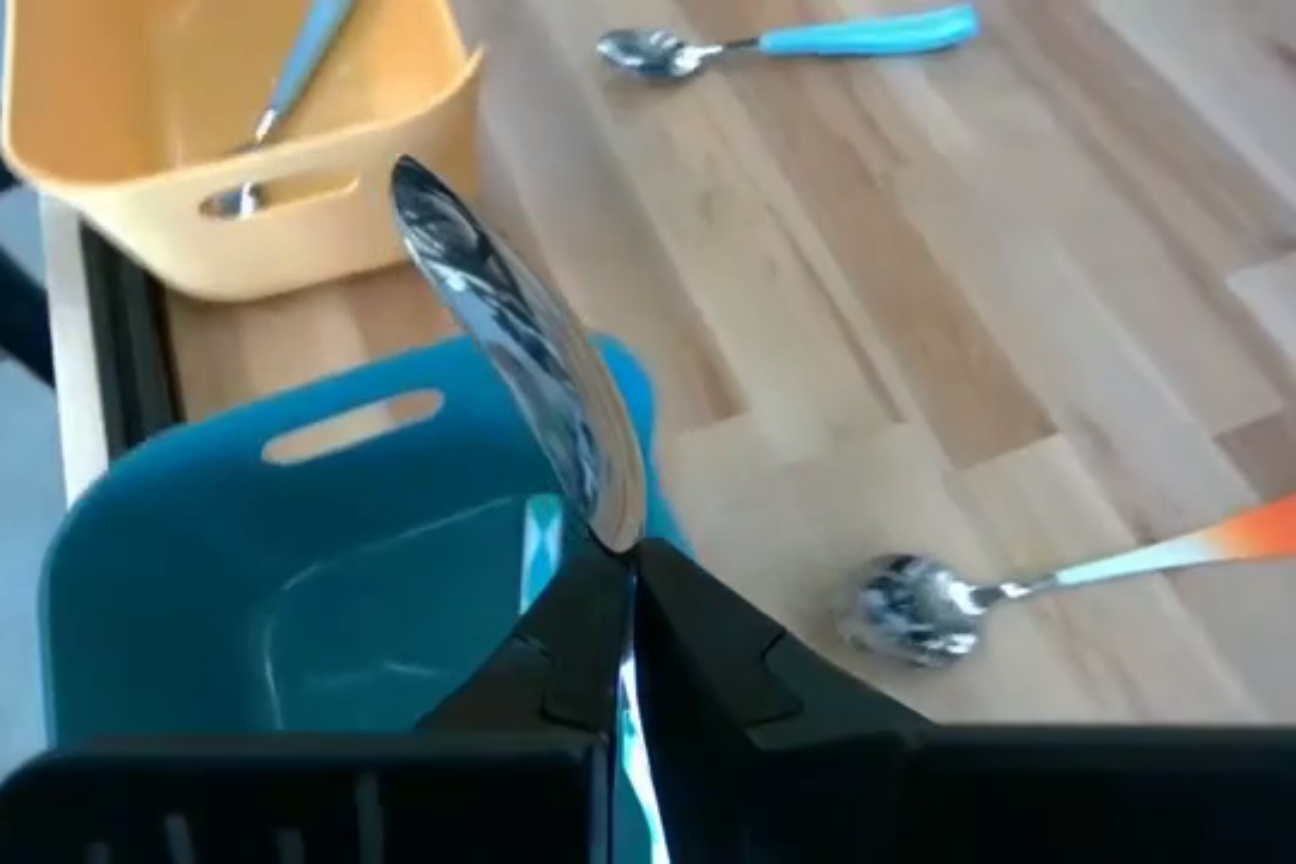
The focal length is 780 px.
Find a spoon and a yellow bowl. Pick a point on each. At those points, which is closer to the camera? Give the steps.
Spoon: at (512, 349), depth ≈ 10.4 cm
Yellow bowl: at (193, 195), depth ≈ 23.2 cm
Compare the depths: 10.4 < 23.2
Answer: spoon
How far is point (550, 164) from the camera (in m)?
0.297
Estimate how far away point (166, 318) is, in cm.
27.7
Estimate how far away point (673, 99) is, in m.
0.307
